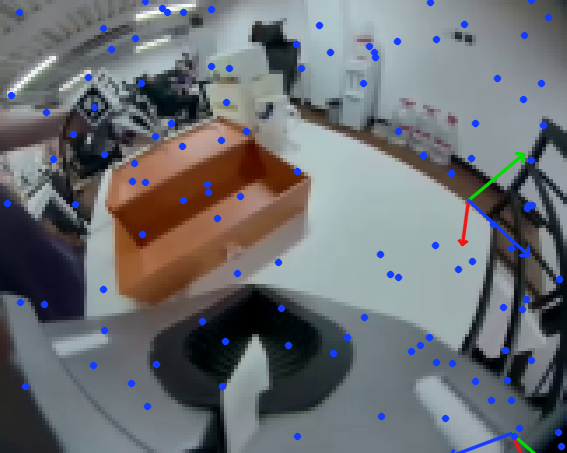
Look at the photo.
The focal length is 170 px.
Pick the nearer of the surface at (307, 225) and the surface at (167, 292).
surface at (167, 292)

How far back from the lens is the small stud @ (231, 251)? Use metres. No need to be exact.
0.19

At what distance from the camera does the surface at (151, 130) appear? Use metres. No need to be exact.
0.24

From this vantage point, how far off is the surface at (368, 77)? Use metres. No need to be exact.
1.40

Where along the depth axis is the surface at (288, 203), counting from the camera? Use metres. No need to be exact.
0.21

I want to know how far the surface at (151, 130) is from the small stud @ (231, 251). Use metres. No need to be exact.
0.31

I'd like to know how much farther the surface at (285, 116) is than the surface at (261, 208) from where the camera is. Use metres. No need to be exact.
0.13

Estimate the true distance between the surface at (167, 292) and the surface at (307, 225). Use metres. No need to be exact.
0.21

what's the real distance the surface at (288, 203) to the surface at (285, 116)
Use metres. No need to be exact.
0.23

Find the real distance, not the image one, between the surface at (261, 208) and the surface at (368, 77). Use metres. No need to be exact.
2.30

